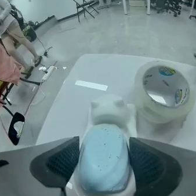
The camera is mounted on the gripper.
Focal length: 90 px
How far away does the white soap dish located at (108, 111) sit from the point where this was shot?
120 millimetres
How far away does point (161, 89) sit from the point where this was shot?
164 millimetres
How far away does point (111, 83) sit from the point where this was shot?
209 millimetres
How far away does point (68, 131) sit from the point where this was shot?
188 millimetres
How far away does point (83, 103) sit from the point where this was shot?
207 millimetres
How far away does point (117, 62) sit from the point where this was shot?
233 millimetres
